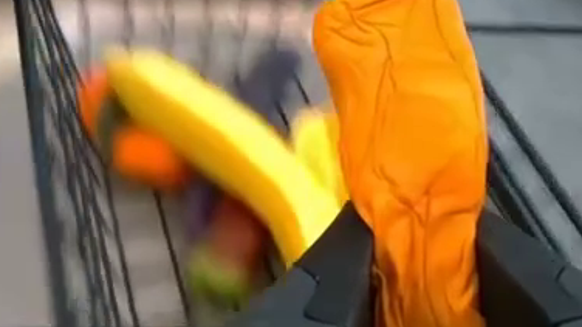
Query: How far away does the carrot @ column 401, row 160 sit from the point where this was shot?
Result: Roughly 8.8 cm from the viewpoint.
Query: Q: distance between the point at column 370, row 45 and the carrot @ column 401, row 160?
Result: Roughly 2.3 cm in a straight line.
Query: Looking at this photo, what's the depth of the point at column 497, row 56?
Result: Roughly 200.2 cm.
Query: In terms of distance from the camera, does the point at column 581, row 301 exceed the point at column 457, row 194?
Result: No.
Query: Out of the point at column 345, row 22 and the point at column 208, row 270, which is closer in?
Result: Pretty sure it's the point at column 345, row 22.
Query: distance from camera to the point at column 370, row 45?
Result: 9.3 cm, roughly.
